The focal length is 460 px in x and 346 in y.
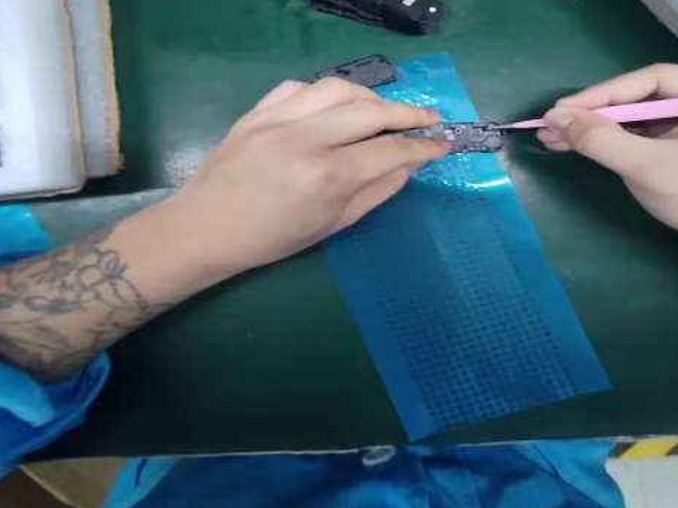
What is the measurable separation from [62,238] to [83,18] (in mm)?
152

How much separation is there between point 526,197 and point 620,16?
0.144 m

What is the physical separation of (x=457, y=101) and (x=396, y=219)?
9.1 centimetres

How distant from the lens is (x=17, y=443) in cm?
24.0

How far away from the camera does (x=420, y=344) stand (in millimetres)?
268

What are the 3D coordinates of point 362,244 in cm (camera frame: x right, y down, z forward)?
(1.4, -0.8, 25.5)

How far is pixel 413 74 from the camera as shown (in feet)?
0.741

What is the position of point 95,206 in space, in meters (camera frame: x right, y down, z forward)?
(-0.130, -0.036, 0.261)

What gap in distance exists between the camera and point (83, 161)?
222 mm

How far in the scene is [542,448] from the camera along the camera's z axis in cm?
40.9

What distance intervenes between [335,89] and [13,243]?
0.207 metres

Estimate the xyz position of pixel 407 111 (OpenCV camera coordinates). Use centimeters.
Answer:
(3.2, -8.7, 20.1)

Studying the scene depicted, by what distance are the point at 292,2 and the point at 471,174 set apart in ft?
0.520

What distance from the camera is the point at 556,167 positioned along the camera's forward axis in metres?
0.237

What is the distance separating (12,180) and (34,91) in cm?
5.0

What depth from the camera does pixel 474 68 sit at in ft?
0.732

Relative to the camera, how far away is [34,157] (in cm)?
19.4

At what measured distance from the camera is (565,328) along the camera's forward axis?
0.257 meters
